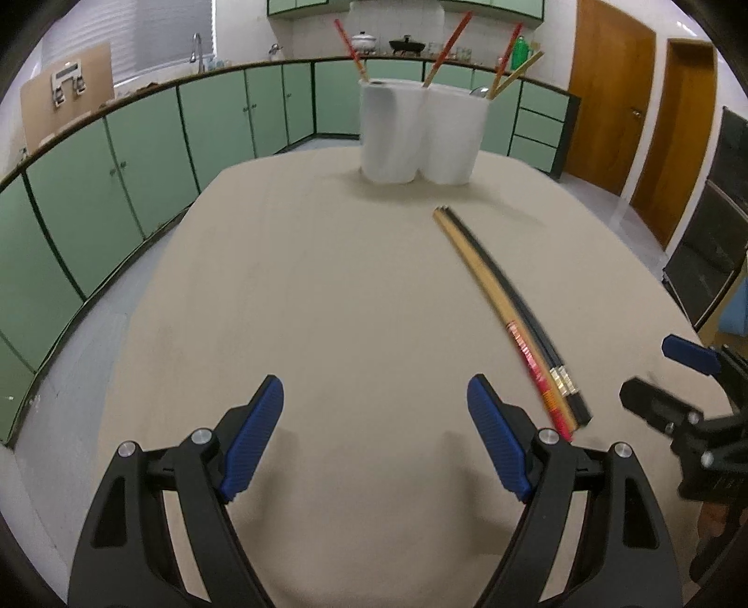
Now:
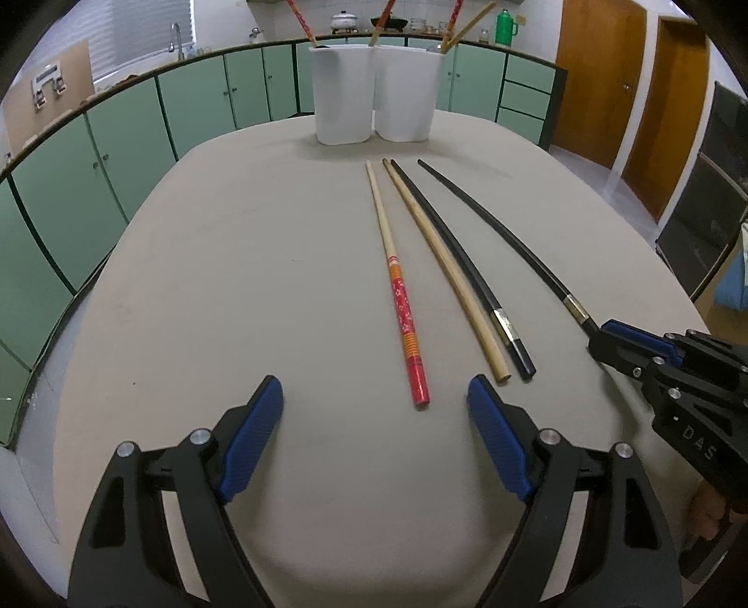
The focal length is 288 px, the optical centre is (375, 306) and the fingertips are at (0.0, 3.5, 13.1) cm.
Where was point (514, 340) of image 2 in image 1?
[573, 389]
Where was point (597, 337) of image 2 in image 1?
[631, 385]
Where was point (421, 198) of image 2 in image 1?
[480, 250]
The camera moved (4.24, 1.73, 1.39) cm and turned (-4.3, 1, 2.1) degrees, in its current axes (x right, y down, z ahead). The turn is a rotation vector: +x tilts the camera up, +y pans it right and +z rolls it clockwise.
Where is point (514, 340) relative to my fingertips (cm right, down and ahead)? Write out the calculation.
In image 1: (573, 389)
Lens distortion: too large to triangulate
Depth ≈ 12.2 cm
Right of the camera ≈ 6.5 cm
Down from the camera ≈ 1.6 cm
Offset = (right, down, depth) - fingertips = (6.5, 1.6, 12.2) - (0.0, 3.5, 13.1) = (6.5, -1.9, -0.9) cm
Between the fingers? no
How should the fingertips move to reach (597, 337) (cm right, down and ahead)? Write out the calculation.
In image 1: (631, 385)
Lens distortion: too large to triangulate
Depth ≈ 11.6 cm
Right of the camera ≈ 11.5 cm
Down from the camera ≈ 1.6 cm
Offset = (right, down, depth) - fingertips = (11.5, 1.6, 11.6) - (0.0, 3.5, 13.1) = (11.5, -1.9, -1.5) cm
Between the fingers? no
